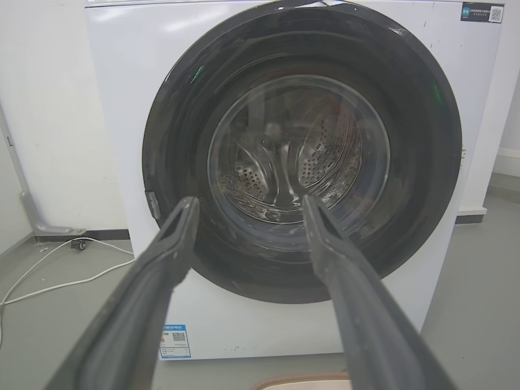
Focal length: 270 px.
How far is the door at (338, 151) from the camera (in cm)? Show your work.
Actual size ≈ 47.8 cm
Opposite edges: (142, 151), (460, 151)
Size in the image = 460 − 142 = 318 px
Depth = focal length × actual size / size in the image = 270 × 47.8 / 318 = 40.6 cm
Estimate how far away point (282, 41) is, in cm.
35.1
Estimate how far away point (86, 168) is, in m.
1.034
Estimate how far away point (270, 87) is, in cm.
40.5
